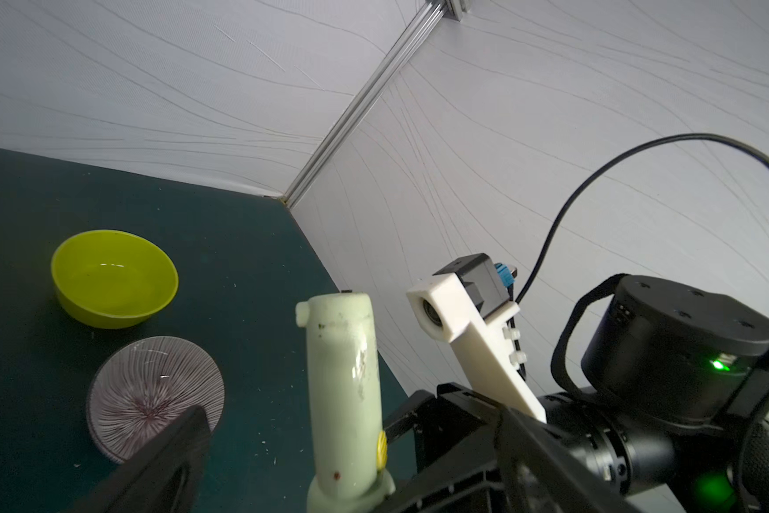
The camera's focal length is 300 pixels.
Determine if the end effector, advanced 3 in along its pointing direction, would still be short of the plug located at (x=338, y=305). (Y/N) N
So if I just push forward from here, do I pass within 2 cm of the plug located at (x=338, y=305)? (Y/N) Y
